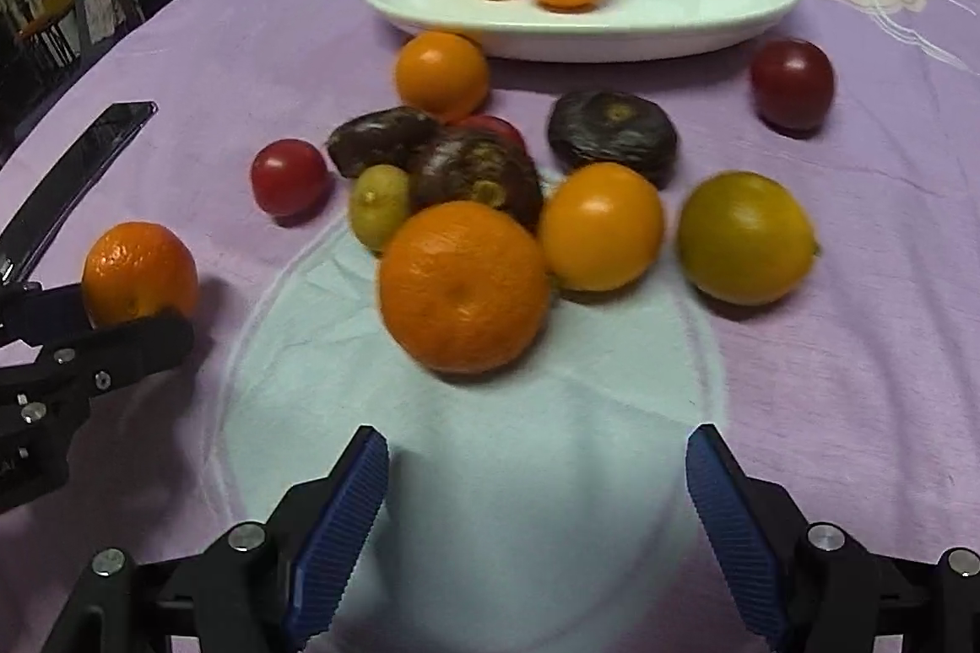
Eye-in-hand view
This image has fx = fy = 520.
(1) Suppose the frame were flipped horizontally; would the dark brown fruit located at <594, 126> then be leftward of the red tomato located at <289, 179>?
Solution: Yes.
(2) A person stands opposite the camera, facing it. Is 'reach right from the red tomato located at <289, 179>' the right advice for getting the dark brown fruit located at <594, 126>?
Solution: No.
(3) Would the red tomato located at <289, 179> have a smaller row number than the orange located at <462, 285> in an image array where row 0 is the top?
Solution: Yes.
